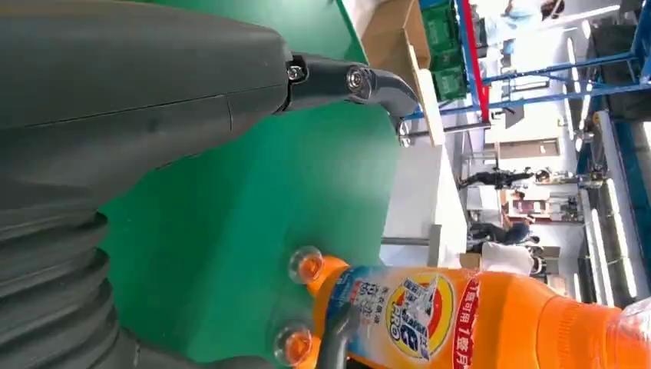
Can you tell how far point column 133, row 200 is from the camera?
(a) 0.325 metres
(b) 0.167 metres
a
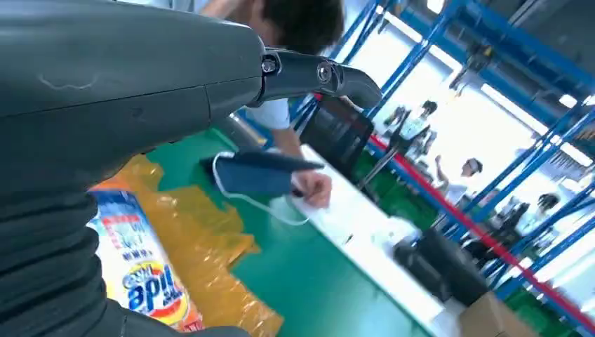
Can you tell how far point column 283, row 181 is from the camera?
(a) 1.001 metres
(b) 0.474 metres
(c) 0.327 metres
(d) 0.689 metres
d
